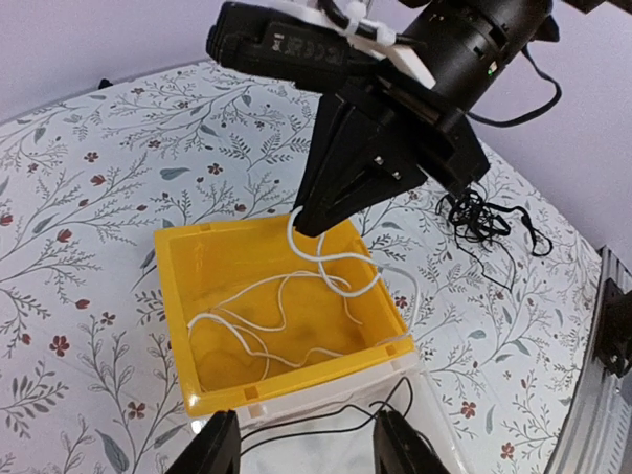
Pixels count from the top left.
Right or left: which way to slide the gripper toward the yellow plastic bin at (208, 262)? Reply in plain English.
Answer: Left, that's it.
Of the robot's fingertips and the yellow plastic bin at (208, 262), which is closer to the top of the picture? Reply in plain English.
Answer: The yellow plastic bin at (208, 262) is nearer the top of the picture than the robot's fingertips.
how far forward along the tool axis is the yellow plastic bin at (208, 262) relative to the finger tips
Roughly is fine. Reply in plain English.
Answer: 16 centimetres or so.
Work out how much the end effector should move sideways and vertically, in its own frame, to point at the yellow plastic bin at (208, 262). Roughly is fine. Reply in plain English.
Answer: Shift 7 centimetres to the left and 3 centimetres down.
